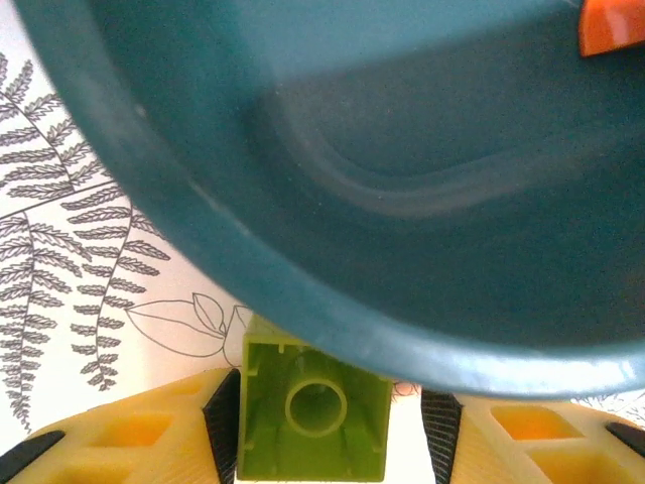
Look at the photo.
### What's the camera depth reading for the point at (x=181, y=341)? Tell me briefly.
Maybe 10.1 cm.

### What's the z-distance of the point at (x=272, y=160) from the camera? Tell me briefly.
8.9 cm from the camera.

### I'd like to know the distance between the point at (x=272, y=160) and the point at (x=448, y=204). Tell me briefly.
~4.3 cm

